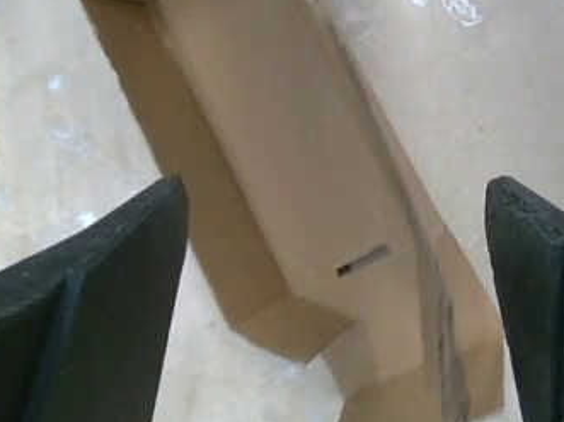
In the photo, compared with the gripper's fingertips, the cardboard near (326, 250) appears lower.
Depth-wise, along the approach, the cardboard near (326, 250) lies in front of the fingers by 8 centimetres.
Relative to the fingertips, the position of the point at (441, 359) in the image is lower.
